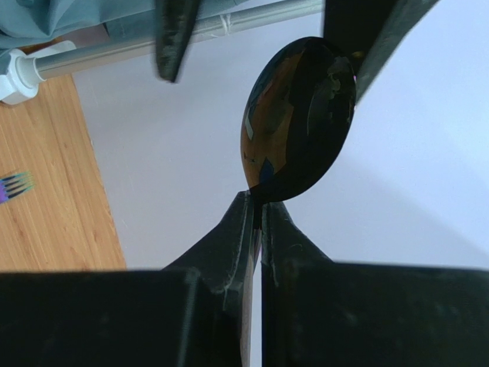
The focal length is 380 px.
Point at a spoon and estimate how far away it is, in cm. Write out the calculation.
Location: (300, 101)
Opposite edges: (269, 201), (323, 39)
Size in the image = sqrt((323 - 269)^2 + (201 - 39)^2) = 171 px
Real size ≈ 5.3 cm
Distance = focal length * real size / size in the image = 380 * 5.3 / 171 = 11.8 cm
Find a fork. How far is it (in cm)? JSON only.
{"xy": [8, 187], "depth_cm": 40.0}
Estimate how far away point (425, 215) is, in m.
0.731
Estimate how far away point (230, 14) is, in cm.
41.6
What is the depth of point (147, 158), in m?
0.673
